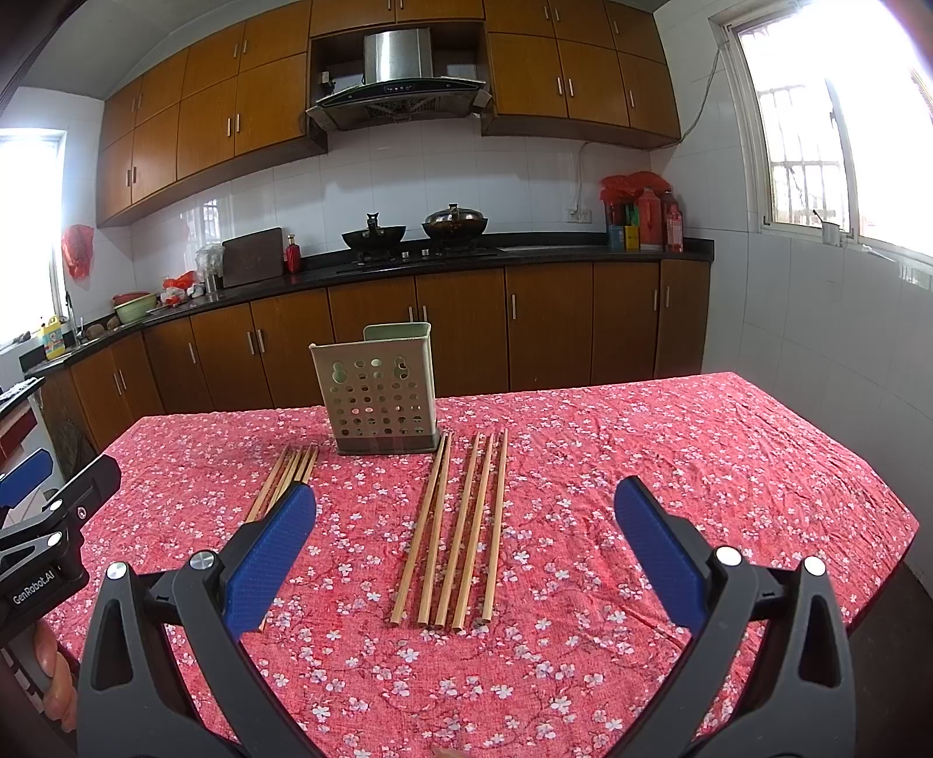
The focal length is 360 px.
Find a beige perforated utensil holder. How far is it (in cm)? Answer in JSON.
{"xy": [377, 382], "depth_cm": 37.1}
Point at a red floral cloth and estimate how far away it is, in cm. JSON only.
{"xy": [578, 646], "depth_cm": 17.6}
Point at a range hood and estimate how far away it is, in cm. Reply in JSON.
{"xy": [400, 88], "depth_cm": 117.7}
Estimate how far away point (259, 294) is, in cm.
132.2
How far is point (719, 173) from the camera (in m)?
1.239
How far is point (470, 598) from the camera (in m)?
0.223
